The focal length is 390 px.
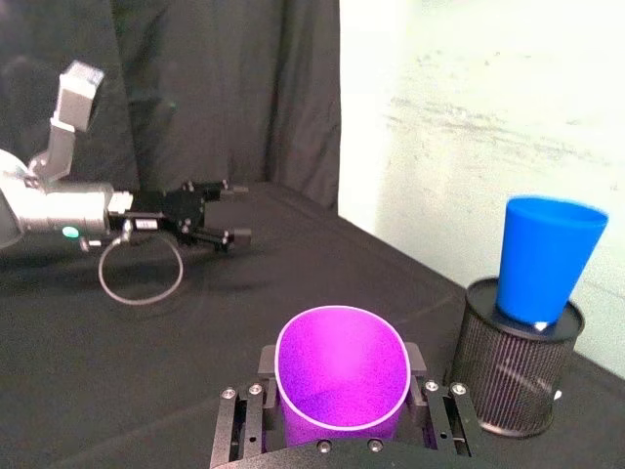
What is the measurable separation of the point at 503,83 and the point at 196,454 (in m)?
0.74

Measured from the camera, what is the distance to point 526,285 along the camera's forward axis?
27.0 centimetres

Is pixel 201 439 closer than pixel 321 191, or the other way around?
pixel 201 439

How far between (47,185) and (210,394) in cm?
25.5

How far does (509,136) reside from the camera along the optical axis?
2.311 feet

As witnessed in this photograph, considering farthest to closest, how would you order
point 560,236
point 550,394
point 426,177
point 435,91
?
point 426,177, point 435,91, point 550,394, point 560,236

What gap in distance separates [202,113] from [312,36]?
1.067 feet

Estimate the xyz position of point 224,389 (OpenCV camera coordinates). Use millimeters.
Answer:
(-78, 137, 340)

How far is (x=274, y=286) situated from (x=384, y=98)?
0.69 m

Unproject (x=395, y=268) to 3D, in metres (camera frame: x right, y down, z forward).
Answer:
(0.121, 0.048, 0.558)

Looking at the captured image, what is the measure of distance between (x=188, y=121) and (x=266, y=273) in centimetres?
46.1

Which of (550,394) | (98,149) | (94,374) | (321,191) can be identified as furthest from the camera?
(321,191)

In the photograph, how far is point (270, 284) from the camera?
50.6 cm

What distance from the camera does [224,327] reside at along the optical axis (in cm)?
41.8

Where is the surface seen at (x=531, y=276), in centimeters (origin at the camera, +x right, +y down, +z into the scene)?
(15.3, 2.8, 26.5)

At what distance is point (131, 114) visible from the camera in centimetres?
76.0

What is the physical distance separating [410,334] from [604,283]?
403mm

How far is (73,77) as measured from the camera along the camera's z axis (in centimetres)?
30.9

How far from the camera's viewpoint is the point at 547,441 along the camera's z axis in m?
0.30

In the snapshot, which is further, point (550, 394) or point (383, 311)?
point (383, 311)

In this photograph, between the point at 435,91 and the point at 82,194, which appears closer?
the point at 82,194

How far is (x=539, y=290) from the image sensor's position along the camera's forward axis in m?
0.27

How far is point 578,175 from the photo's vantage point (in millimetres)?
610
